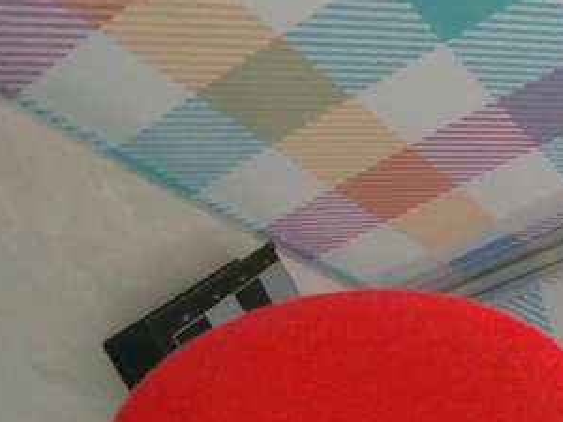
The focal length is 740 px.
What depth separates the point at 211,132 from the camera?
622 millimetres

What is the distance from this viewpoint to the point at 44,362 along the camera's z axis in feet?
1.568

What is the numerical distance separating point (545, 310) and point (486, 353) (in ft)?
2.594

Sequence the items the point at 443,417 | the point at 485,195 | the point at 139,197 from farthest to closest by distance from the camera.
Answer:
the point at 485,195 → the point at 139,197 → the point at 443,417

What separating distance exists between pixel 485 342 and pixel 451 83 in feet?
1.813

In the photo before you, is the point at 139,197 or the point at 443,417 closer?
the point at 443,417

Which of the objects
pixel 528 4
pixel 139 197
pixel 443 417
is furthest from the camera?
pixel 139 197

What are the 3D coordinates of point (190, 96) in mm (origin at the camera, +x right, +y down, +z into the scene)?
(-67, -87, 585)

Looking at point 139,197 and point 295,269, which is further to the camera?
point 295,269

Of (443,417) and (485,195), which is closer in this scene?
(443,417)

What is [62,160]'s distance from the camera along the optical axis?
564 millimetres

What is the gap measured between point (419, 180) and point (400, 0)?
8.78 inches

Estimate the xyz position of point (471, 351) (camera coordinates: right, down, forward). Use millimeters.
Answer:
(17, 12, 62)

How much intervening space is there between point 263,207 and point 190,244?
108mm

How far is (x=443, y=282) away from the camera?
2.801 ft

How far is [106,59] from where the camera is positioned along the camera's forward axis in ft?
1.804

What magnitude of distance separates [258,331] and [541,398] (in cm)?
2.6

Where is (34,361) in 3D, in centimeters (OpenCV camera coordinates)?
(-14.8, 9.2, 47.3)

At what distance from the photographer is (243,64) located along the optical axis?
561 mm

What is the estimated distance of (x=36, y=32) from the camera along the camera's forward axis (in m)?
0.527

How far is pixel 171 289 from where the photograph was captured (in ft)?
1.937

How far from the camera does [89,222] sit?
0.556 m

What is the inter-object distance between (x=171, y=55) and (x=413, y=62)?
0.180 metres
